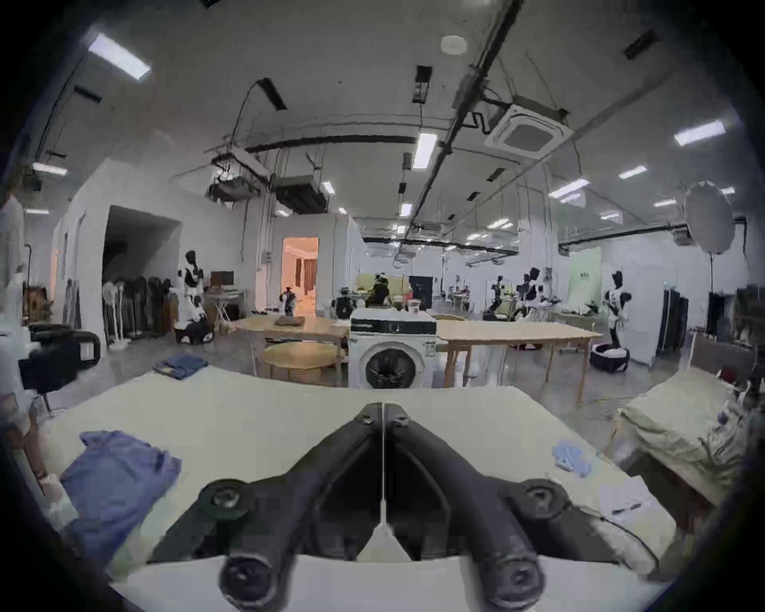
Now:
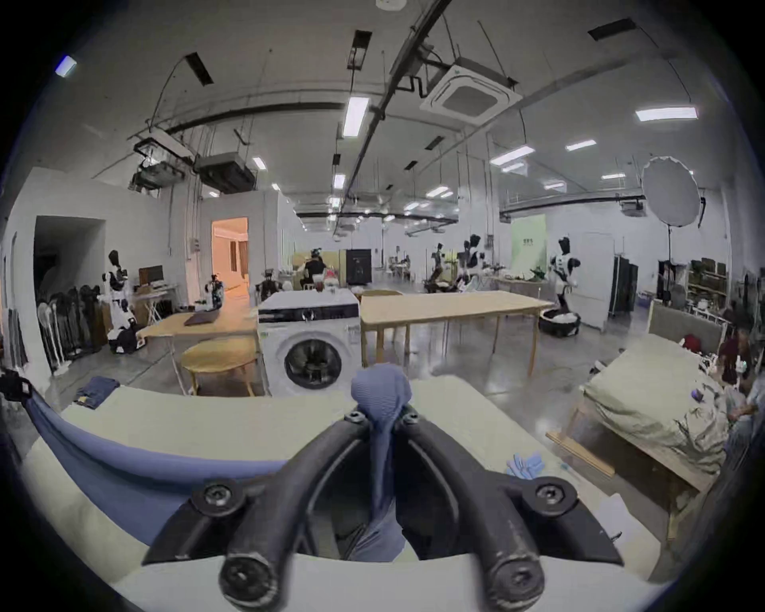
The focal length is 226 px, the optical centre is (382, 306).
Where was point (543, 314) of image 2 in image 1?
[595, 349]
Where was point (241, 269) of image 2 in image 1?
[304, 286]
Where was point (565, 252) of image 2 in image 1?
[618, 286]
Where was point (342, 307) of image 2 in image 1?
[423, 323]
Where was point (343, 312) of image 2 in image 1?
[423, 328]
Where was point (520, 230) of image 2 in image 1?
[577, 264]
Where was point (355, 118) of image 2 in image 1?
[424, 152]
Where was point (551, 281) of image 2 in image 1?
[604, 316]
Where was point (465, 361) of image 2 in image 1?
[519, 388]
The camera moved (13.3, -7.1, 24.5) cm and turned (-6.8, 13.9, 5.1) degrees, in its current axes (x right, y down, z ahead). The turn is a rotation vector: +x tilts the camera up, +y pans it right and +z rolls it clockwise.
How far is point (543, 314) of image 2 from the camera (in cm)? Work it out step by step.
Same point in image 1: (595, 349)
Lens distortion: too large to triangulate
Depth ≈ 309.2 cm
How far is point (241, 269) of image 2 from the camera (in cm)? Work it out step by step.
Same point in image 1: (304, 286)
Lens distortion: too large to triangulate
Depth ≈ 555.4 cm
